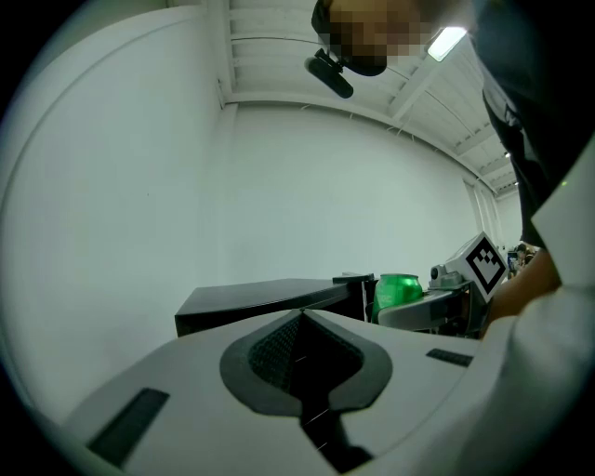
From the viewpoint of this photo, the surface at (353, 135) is 1.270 m away.
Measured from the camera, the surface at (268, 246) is 0.946 m away.
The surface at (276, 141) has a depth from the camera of 1.103 m.
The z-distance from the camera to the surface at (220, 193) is 0.912 m.
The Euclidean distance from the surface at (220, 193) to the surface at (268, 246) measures 0.517 m.
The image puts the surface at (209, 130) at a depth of 0.874 m.
